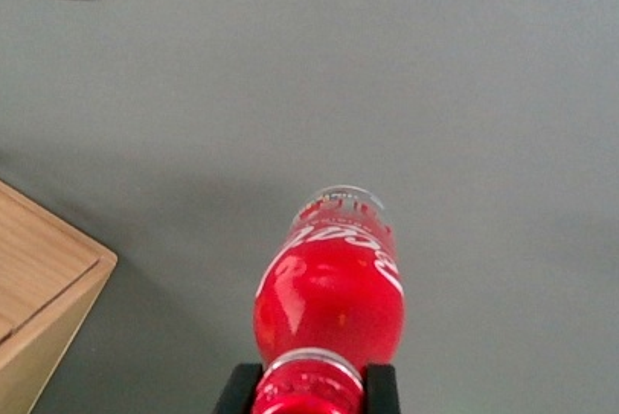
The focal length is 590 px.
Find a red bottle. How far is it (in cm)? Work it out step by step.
Position in the image: (330, 294)
Edges: (257, 340), (396, 347)
Size in pixels = sqrt((396 - 257)^2 + (347 - 340)^2) = 139 px
Physical size ≈ 4.4 cm
Distance = focal length * physical size / size in pixels = 590 * 4.4 / 139 = 18.7 cm
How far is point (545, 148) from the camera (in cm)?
57.2
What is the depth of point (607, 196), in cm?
58.3
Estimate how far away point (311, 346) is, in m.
0.162
